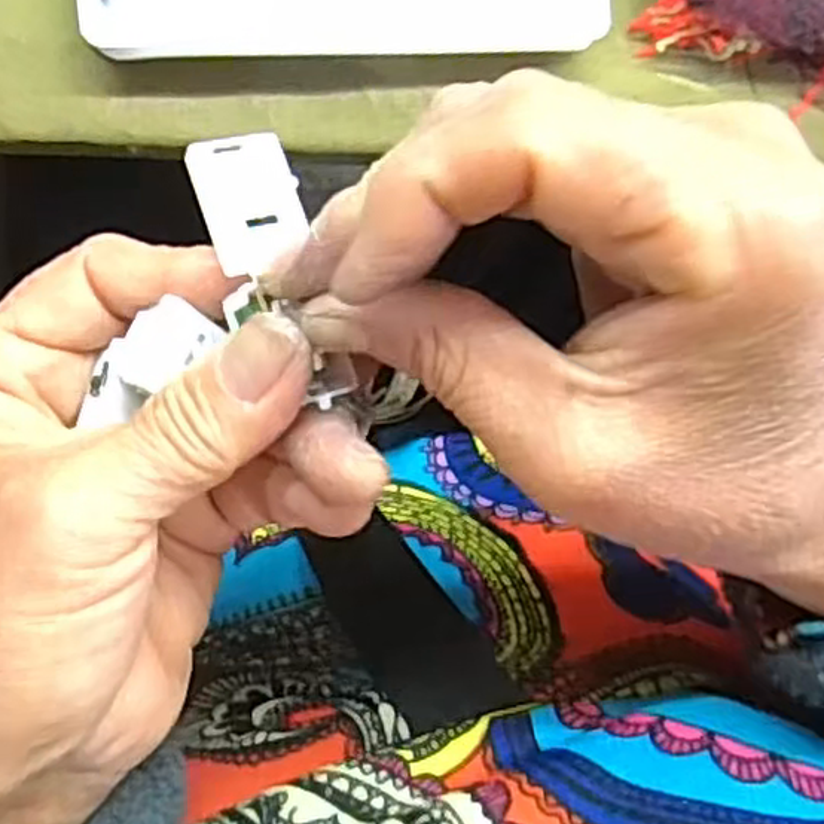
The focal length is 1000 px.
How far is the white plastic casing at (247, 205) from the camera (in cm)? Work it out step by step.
Edges: (211, 140), (258, 277)
Physical size: about 2.9 cm
Size in pixels = sqrt((258 - 211)^2 + (277 - 140)^2) = 145 px
Depth = focal length * physical size / size in pixels = 1000 * 2.9 / 145 = 20.0 cm
